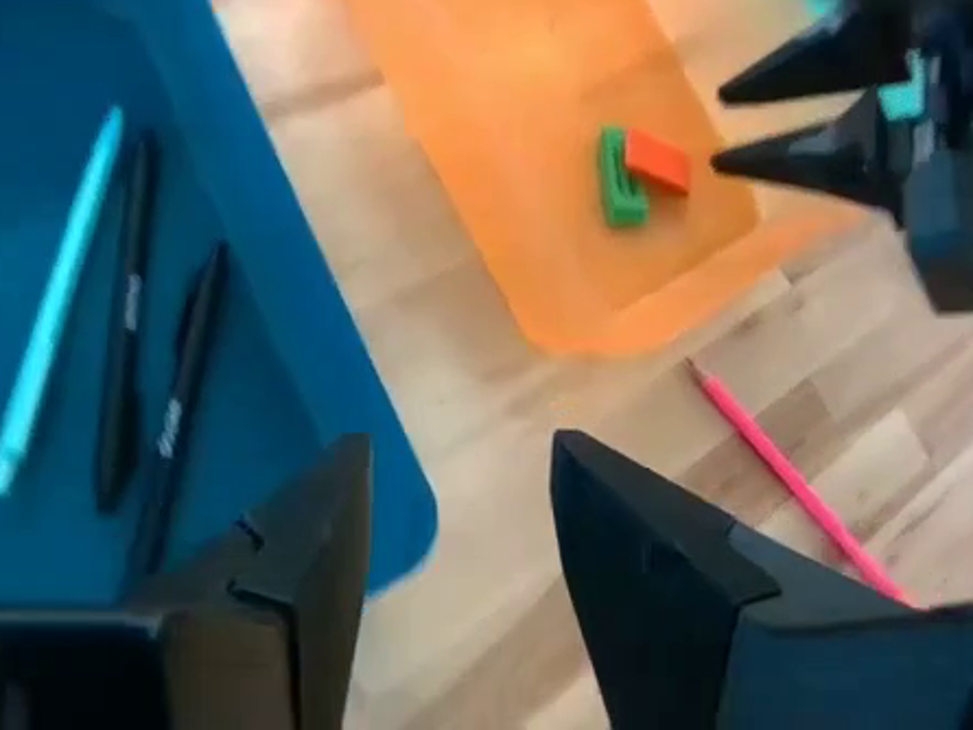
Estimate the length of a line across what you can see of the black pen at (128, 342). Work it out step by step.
Real span ≈ 14.5 cm
Opposite edges: (113, 511), (148, 132)
Span in the image = √((148 − 113)² + (511 − 132)²) = 381 px
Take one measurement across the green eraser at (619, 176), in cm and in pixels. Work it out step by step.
Real span ≈ 5.0 cm
Opposite edges: (610, 128), (630, 225)
Span in the image = √((630 − 610)² + (225 − 128)²) = 99 px
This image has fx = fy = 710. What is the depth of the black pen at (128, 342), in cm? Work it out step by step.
Depth = focal length × real span ÷ span in the image = 710 × 14.5 ÷ 381 = 27.0 cm
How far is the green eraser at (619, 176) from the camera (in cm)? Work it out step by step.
Depth = focal length × real span ÷ span in the image = 710 × 5.0 ÷ 99 = 35.9 cm
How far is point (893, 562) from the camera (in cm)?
36.7
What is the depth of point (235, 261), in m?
0.282
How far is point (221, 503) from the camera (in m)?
0.264
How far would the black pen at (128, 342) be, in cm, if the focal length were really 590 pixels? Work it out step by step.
Depth = focal length × real span ÷ span in the image = 590 × 14.5 ÷ 381 = 22.5 cm
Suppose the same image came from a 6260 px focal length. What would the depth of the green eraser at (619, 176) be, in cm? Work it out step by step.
Depth = focal length × real span ÷ span in the image = 6260 × 5.0 ÷ 99 = 316.2 cm
